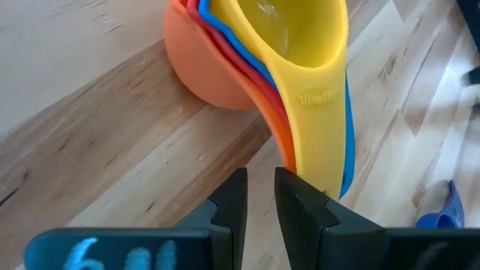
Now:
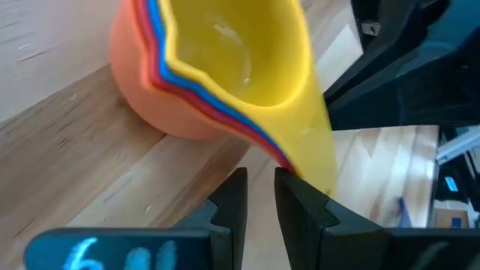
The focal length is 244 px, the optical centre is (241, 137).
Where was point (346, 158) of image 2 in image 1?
[387, 134]
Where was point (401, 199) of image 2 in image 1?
[451, 183]
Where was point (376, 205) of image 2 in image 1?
[421, 186]
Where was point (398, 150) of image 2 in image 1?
[448, 131]
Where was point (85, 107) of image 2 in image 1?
[151, 70]
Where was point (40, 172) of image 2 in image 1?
[120, 119]
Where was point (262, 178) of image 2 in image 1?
hidden
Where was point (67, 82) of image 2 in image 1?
[138, 50]
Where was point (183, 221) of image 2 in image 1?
on the gripper
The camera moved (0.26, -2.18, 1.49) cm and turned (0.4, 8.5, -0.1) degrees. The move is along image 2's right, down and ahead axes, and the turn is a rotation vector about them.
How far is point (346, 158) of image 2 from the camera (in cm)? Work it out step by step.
In image 1: (387, 134)
Lens distortion: small
Without the rotation = (387, 134) rotated by (-0.4, -8.5, 0.1) degrees = (342, 136)
Shift in y = 136 - 158 = -22 px
Pixels from centre = 136 - 137 = -1 px
Depth = (focal length * move down - pixels from centre * move ahead) / shift = (244 * (-2.18) - (-1) * 1.49) / (-22) = (-531.92 - (-1.49)) / (-22) = -530.43 / (-22) = 24.1 cm
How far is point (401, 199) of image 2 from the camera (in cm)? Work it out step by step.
In image 1: (451, 183)
Lens distortion: small
Without the rotation = (451, 183) rotated by (-0.4, -8.5, 0.1) degrees = (395, 180)
Shift in y = 180 - 199 = -19 px
Pixels from centre = 180 - 137 = 43 px
Depth = (focal length * move down - pixels from centre * move ahead) / shift = (244 * (-2.18) - 43 * 1.49) / (-19) = (-531.92 - 64.07) / (-19) = -595.99 / (-19) = 31.4 cm
